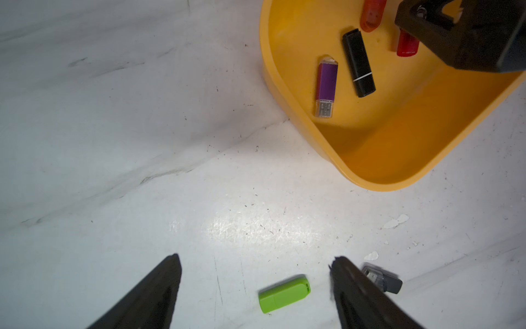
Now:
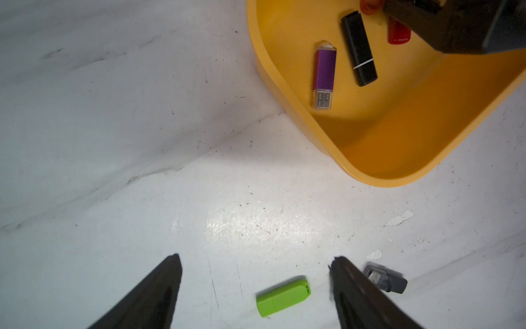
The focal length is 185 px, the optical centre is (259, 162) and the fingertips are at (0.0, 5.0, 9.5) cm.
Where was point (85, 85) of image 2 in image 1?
[106, 91]
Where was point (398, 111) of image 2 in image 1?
[395, 121]
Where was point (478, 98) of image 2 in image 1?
[468, 110]
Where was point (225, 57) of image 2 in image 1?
[235, 68]
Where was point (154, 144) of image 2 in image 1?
[167, 147]
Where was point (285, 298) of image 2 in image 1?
[286, 296]
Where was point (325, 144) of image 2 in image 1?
[325, 150]
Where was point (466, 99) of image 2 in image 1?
[457, 111]
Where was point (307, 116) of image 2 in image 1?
[310, 124]
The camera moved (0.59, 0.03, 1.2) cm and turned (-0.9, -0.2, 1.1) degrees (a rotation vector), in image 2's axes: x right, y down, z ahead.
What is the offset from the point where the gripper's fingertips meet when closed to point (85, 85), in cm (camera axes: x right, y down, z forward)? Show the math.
Same point in image 1: (106, 91)
Lens distortion: small
With the camera's turn undone = (106, 91) rotated by (0.9, 0.2, -1.1) degrees = (105, 91)
Disparity in x = 105 - 85 = 20 px
Pixels from centre = 105 - 259 = -154 px
Depth = (focal length · move right - pixels from centre · move ahead) / disparity = (185 · 0.59 - (-154) · 1.2) / 20 = (109.15 - (-184.8)) / 20 = 293.95 / 20 = 14.7 cm
Right of the camera ≈ -13.9 cm
Down from the camera ≈ -5.8 cm
From the fingertips = (right, down, depth) - fingertips = (-13.9, -5.8, 14.7) - (0.0, 5.0, 9.5) = (-13.9, -10.8, 5.2) cm
Between the fingers? no
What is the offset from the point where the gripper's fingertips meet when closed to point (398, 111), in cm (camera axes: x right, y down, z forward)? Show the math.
Same point in image 1: (395, 121)
Lens distortion: small
With the camera's turn undone = (395, 121) rotated by (0.9, 0.2, -1.1) degrees = (396, 115)
Disparity in y = 115 - 111 = 4 px, too small to triangulate
Depth ≈ 17.8 cm
Right of the camera ≈ 13.5 cm
Down from the camera ≈ -4.6 cm
From the fingertips = (right, down, depth) - fingertips = (13.5, -4.6, 17.8) - (0.0, 5.0, 9.5) = (13.5, -9.6, 8.3) cm
Between the fingers? no
